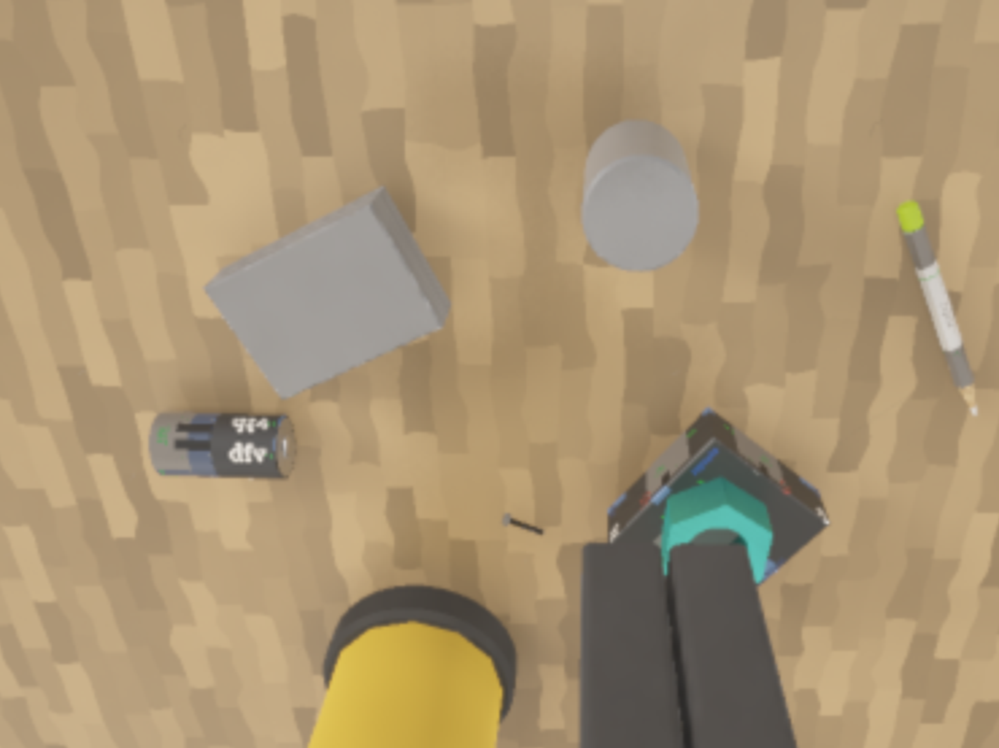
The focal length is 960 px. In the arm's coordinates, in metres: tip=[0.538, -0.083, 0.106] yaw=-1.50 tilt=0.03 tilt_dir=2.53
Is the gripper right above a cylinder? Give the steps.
Cylinder: at (638, 198)
Spot straight below the gripper: (629, 183)
Error right in the picture ~ 0.003 m
Error up in the picture ~ -0.005 m
Picture right, in the arm's axes = (cos(yaw), sin(yaw)) = (cos(-1.50), sin(-1.50)) = (0.071, -0.997)
Picture up, in the arm's axes = (-sin(yaw), cos(yaw)) = (0.997, 0.071)
Move = error right * picture right + error up * picture up = 0.003 * (0.071, -0.997) + (-0.005) * (0.997, 0.071) = (-0.005, -0.003) m
New position = tip + move = (0.538, -0.083) + (-0.005, -0.003) = (0.533, -0.086) m
Distance to move = sqrt((-0.005)**2 + (-0.003)**2) = 0.006 m
Lined up (within 0.02 m)? 0.006 < 0.02, so yes
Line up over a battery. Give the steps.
Battery: at (222, 444)
Spot straight below the gripper: (629, 183)
Error right in the picture ~ -0.153 m
Error up in the picture ~ -0.109 m
Picture right, in the arm's axes = (cos(yaw), sin(yaw)) = (cos(-1.50), sin(-1.50)) = (0.071, -0.997)
Picture up, in the arm's axes = (-sin(yaw), cos(yaw)) = (0.997, 0.071)
Move = error right * picture right + error up * picture up = -0.153 * (0.071, -0.997) + (-0.109) * (0.997, 0.071) = (-0.120, 0.145) m
New position = tip + move = (0.538, -0.083) + (-0.120, 0.145) = (0.418, 0.062) m
Distance to move = sqrt((-0.120)**2 + 0.145**2) = 0.188 m
Already lined up (within 0.02 m)? 0.188 >= 0.02, so no
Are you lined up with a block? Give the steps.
Block: at (330, 295)
Spot straight below the gripper: (629, 183)
Error right in the picture ~ -0.103 m
Error up in the picture ~ -0.048 m
Picture right, in the arm's axes = (cos(yaw), sin(yaw)) = (cos(-1.50), sin(-1.50)) = (0.071, -0.997)
Picture up, in the arm's axes = (-sin(yaw), cos(yaw)) = (0.997, 0.071)
Move = error right * picture right + error up * picture up = -0.103 * (0.071, -0.997) + (-0.048) * (0.997, 0.071) = (-0.055, 0.099) m
New position = tip + move = (0.538, -0.083) + (-0.055, 0.099) = (0.483, 0.016) m
Distance to move = sqrt((-0.055)**2 + 0.099**2) = 0.113 m
Lined up (within 0.02 m)? 0.113 >= 0.02, so no
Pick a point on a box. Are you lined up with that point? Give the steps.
Box: at (741, 468)
Spot straight below the gripper: (629, 183)
Error right in the picture ~ 0.048 m
Error up in the picture ~ -0.113 m
Picture right, in the arm's axes = (cos(yaw), sin(yaw)) = (cos(-1.50), sin(-1.50)) = (0.071, -0.997)
Picture up, in the arm's axes = (-sin(yaw), cos(yaw)) = (0.997, 0.071)
Move = error right * picture right + error up * picture up = 0.048 * (0.071, -0.997) + (-0.113) * (0.997, 0.071) = (-0.109, -0.056) m
New position = tip + move = (0.538, -0.083) + (-0.109, -0.056) = (0.429, -0.139) m
Distance to move = sqrt((-0.109)**2 + (-0.056)**2) = 0.123 m
Lined up (within 0.02 m)? 0.123 >= 0.02, so no
